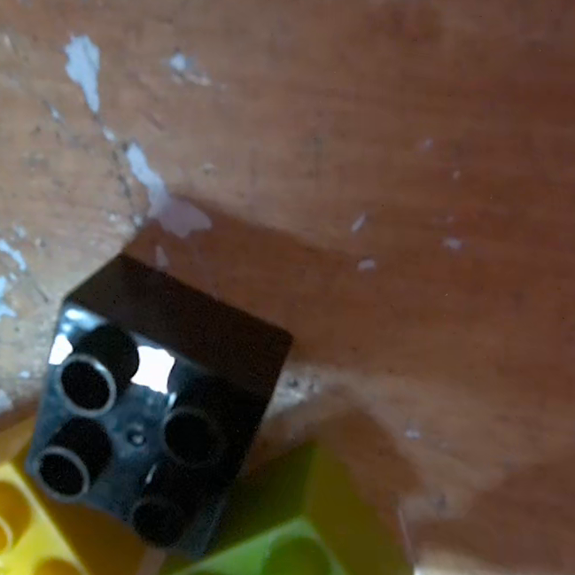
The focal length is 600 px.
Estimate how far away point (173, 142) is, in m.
0.091
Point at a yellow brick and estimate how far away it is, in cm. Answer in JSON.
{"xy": [29, 559], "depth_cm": 10.5}
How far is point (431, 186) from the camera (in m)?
0.084
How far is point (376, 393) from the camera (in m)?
0.098
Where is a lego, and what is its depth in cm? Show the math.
Pixel: (166, 363)
Endpoints: (102, 510), (192, 288)
Apparent span = √((192 - 102)² + (510 - 288)²) = 240 px
Actual span ≈ 3.6 cm
Depth = focal length × actual span / apparent span = 600 × 3.6 / 240 = 9.0 cm
